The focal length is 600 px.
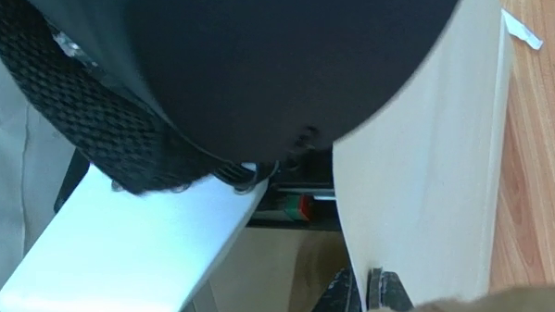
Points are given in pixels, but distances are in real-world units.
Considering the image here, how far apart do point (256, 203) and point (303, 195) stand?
0.047 feet

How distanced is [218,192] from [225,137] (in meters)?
0.083

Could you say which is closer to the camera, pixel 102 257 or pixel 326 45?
pixel 326 45

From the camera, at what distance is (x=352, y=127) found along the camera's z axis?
0.091 meters

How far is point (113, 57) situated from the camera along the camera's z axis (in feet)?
0.223

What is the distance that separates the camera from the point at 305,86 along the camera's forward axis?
0.080 metres

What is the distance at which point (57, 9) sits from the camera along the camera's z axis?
0.074 metres

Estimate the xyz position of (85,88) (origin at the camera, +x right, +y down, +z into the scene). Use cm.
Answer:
(-3.4, -1.2, 11.5)

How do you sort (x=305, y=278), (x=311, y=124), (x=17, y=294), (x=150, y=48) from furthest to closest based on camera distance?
(x=305, y=278) → (x=17, y=294) → (x=311, y=124) → (x=150, y=48)

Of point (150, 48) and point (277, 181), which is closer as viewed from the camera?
point (150, 48)

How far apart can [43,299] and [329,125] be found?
9.5cm

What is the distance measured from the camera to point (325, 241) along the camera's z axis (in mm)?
388

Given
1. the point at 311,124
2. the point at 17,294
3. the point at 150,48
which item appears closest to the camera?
the point at 150,48

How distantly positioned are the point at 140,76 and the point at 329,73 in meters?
0.026

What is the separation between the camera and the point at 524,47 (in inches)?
15.54

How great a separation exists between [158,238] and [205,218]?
12mm

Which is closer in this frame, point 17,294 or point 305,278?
point 17,294

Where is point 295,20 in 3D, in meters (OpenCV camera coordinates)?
(0.002, -0.015, 0.071)

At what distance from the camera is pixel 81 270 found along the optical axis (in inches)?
5.93

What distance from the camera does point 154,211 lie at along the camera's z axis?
159 mm

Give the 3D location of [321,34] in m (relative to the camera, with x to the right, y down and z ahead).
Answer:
(0.006, -0.015, 0.075)

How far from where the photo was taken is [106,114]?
115mm
